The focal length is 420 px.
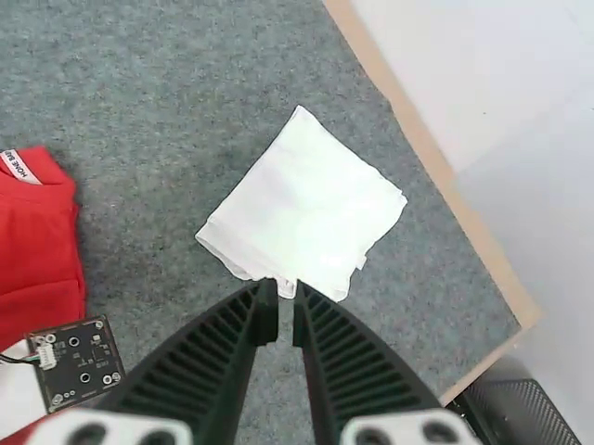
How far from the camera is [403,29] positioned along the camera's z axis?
0.50 meters

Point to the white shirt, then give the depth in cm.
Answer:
[306, 209], 39.6 cm

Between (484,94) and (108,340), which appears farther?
(484,94)

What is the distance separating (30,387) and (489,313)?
418mm

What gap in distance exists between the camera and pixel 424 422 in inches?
2.95

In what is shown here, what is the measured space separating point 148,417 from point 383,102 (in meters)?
0.48

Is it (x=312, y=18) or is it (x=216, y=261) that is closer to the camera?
(x=216, y=261)

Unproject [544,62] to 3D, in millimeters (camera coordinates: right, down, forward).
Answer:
(226, -153, 398)

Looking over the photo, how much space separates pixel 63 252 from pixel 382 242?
0.936 feet

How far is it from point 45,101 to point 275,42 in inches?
9.47

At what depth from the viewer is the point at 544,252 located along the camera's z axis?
1.622 feet

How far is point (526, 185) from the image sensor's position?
0.47m

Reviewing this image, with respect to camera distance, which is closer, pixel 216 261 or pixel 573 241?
pixel 216 261

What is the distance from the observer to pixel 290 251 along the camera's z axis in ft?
1.22

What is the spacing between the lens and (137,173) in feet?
1.19

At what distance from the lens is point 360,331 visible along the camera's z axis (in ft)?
0.34

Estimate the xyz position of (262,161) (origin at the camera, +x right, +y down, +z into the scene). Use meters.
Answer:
(-0.042, -0.059, 0.399)

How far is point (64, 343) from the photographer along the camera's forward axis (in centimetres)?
18.8
